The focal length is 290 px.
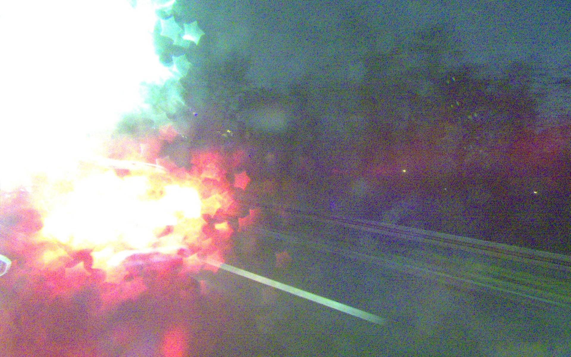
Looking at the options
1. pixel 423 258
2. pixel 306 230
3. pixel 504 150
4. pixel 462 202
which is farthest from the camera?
pixel 504 150

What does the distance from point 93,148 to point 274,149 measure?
5880 centimetres

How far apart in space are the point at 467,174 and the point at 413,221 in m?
6.36

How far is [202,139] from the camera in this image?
13570 mm

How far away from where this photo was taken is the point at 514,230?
484 inches

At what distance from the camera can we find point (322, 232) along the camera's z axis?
30.0ft

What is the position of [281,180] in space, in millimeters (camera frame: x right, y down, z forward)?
(-377, -440, 21901)

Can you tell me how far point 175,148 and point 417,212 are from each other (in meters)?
30.9

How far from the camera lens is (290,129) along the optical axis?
22.1 meters

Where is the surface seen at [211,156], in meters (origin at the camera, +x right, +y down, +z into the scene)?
(-8.87, -3.41, 34.49)

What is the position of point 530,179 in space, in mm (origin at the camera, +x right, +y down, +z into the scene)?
(12283, -330, 14817)

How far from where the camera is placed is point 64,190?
3.53m

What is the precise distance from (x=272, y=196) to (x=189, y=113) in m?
8.99

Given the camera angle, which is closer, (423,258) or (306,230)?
(423,258)

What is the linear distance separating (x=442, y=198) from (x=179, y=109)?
13.8 metres

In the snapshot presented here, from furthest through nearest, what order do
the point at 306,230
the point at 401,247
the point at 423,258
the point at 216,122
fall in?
the point at 216,122 → the point at 306,230 → the point at 401,247 → the point at 423,258

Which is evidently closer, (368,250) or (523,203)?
(368,250)

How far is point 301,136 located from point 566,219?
626 inches

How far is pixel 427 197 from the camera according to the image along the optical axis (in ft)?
44.3

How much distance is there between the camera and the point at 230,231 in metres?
9.08

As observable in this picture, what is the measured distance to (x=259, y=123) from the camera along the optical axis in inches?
900

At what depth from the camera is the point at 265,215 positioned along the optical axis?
11690 mm
